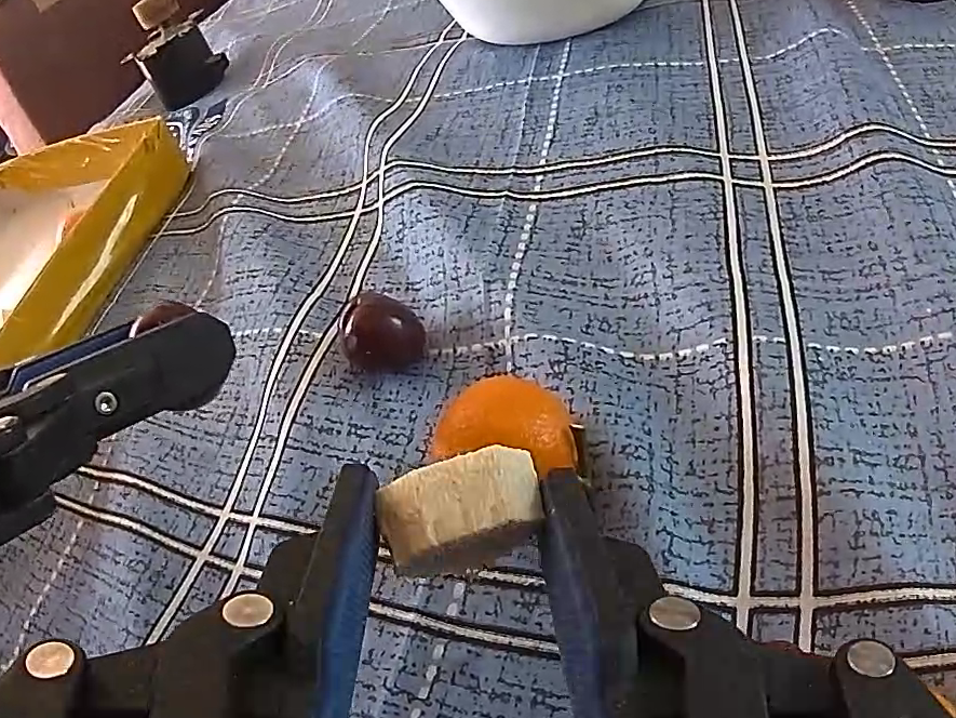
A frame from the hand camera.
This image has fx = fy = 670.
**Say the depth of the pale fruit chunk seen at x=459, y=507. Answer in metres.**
Somewhere near 0.111 m.

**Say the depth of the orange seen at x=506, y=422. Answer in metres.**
Somewhere near 0.148 m.

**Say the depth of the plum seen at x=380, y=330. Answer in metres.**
Somewhere near 0.201 m.

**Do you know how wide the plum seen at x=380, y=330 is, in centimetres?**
I'd put it at 2.7 cm.

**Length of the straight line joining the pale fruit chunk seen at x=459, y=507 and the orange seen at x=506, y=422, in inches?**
About 1.5 in apart.

